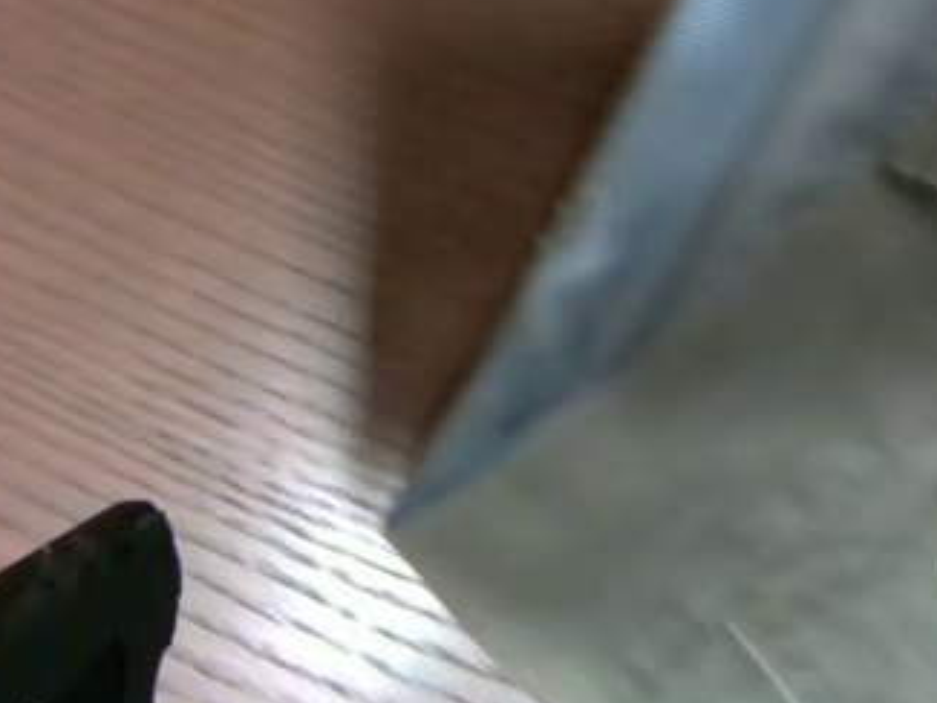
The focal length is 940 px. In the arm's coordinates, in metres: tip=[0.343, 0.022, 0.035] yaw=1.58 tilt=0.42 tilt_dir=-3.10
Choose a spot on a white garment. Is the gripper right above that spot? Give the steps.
White garment: pixel (687, 560)
Spot straight below the gripper: (568, 438)
Offset right in the picture ~ 0.018 m
Offset up in the picture ~ -0.018 m
Picture right, in the arm's axes = (cos(yaw), sin(yaw)) = (cos(1.58), sin(1.58)) = (-0.009, 1.000)
Picture up, in the arm's axes = (-sin(yaw), cos(yaw)) = (-1.000, -0.009)
Move = offset right * picture right + offset up * picture up = 0.018 * (-0.009, 1.000) + (-0.018) * (-1.000, -0.009) = (0.018, 0.018) m
Target = tip + move = (0.343, 0.022) + (0.018, 0.018) = (0.361, 0.040) m
Distance to move = sqrt(0.018**2 + 0.018**2) = 0.025 m
Lined up (within 0.02 m)? 0.025 >= 0.02, so no
